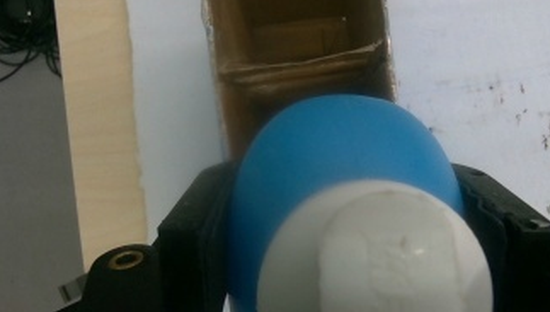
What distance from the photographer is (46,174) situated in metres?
1.149

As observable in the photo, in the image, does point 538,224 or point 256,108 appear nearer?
point 538,224

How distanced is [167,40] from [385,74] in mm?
275

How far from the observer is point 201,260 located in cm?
7.4

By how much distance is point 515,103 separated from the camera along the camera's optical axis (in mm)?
360

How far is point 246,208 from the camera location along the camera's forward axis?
0.083 metres

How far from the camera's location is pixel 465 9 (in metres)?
0.369

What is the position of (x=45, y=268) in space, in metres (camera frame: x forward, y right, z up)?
(1.139, -0.678, -0.334)

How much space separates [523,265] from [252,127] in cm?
23.6

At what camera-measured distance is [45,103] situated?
116.0 cm

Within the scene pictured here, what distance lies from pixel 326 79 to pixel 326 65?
27 mm

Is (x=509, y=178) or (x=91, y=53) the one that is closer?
(x=509, y=178)

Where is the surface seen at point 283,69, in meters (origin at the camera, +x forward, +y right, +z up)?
(0.232, 0.006, 0.054)

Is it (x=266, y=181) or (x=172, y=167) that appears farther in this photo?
(x=172, y=167)

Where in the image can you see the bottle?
[334, 157]

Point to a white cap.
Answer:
(377,278)

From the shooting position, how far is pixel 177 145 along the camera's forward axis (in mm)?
401

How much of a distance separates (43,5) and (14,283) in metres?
0.823

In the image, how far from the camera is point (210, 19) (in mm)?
227
